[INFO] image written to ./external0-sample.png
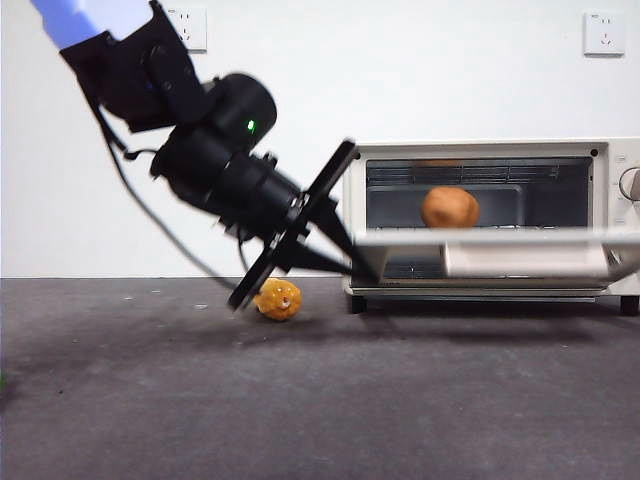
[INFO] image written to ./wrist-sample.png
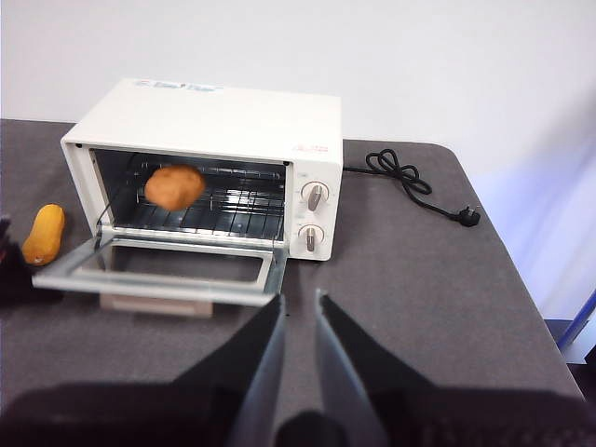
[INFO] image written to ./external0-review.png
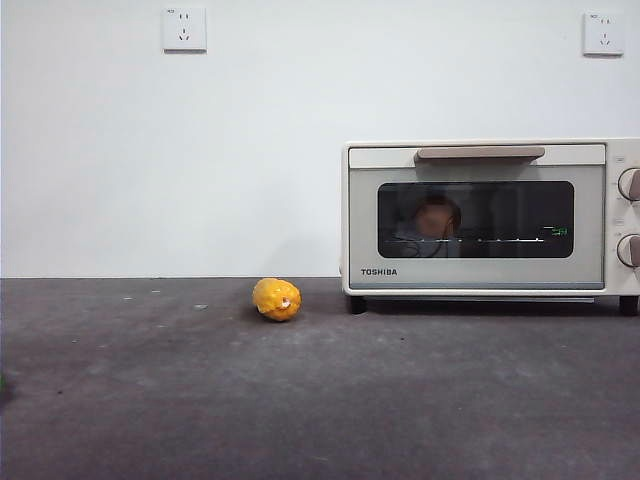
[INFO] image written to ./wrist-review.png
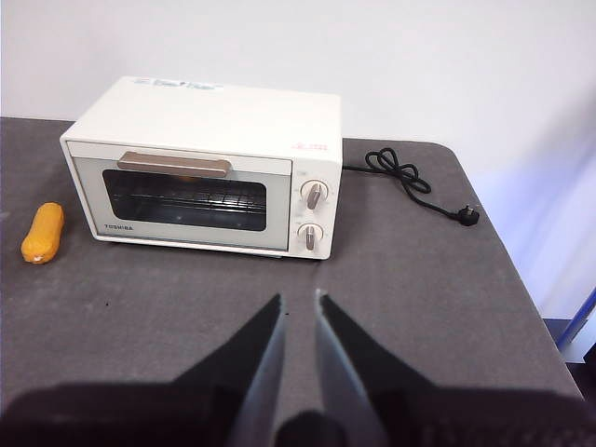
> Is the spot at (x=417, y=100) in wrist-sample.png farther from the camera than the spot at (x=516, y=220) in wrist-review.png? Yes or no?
no
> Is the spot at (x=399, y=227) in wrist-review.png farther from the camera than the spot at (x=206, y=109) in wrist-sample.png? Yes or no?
yes
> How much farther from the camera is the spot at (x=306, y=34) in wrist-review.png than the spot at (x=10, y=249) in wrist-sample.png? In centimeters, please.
31.6
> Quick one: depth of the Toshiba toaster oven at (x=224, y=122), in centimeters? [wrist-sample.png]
59.2
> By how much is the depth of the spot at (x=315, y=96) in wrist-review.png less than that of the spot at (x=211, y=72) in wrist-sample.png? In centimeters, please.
22.9
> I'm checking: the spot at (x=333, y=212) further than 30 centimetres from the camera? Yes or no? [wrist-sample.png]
yes
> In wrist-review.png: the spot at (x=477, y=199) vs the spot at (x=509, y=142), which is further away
spot at (x=509, y=142)
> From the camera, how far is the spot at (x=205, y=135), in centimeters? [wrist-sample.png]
56.0
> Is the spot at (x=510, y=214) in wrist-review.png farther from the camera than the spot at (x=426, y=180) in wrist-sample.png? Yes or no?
yes
